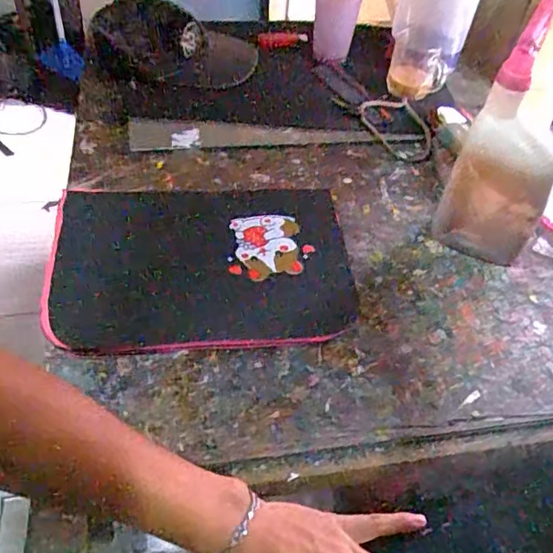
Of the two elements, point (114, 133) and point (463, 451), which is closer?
point (463, 451)

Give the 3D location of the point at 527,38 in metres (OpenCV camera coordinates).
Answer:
(0.215, -0.204, 0.465)

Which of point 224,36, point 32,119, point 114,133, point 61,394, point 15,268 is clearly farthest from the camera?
point 32,119

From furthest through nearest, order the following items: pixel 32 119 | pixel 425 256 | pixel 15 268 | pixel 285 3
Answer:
pixel 285 3
pixel 32 119
pixel 15 268
pixel 425 256

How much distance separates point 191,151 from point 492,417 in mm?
463

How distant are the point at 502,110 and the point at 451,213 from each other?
12.8 cm

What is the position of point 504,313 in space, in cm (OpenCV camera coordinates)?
(23.6, 3.9, 57.0)

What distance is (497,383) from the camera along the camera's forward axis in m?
0.516

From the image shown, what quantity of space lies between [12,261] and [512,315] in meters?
1.169

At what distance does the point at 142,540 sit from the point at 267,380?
0.160m

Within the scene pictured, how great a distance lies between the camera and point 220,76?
894 millimetres

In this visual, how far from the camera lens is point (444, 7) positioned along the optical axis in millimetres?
785

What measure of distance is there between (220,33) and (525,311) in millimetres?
581

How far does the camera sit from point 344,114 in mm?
773

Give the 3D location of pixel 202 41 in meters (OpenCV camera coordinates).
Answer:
(-0.108, -0.343, 0.800)

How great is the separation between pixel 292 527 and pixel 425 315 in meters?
0.268

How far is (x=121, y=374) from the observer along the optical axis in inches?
19.30

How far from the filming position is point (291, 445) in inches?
18.17

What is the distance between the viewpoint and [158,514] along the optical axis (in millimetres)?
353

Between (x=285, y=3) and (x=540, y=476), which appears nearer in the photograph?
(x=540, y=476)

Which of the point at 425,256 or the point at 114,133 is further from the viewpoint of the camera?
the point at 114,133

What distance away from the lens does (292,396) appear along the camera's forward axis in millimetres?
491

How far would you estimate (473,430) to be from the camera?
1.584ft
